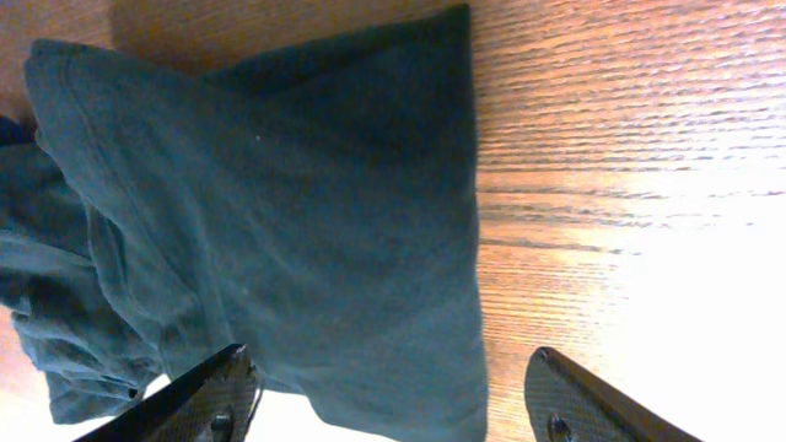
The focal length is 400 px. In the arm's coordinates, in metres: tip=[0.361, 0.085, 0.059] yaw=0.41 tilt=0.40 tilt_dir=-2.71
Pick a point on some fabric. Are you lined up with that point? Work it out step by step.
Fabric: pixel (337, 136)
Spot straight below the gripper: (457, 247)
Offset right in the picture: about -0.047 m
Offset up in the picture: about 0.038 m
Picture right, in the arm's axes = (cos(yaw), sin(yaw)) = (cos(0.41), sin(0.41)) = (0.917, 0.399)
Picture up, in the arm's axes = (-sin(yaw), cos(yaw)) = (-0.399, 0.917)
Move = offset right * picture right + offset up * picture up = -0.047 * (0.917, 0.399) + 0.038 * (-0.399, 0.917) = (-0.058, 0.016) m
Target = tip + move = (0.361, 0.085) + (-0.058, 0.016) = (0.303, 0.101) m
Length of the move = sqrt((-0.058)^2 + 0.016^2) = 0.060 m
Lined up (within 0.02 m)? 0.060 >= 0.02, so no
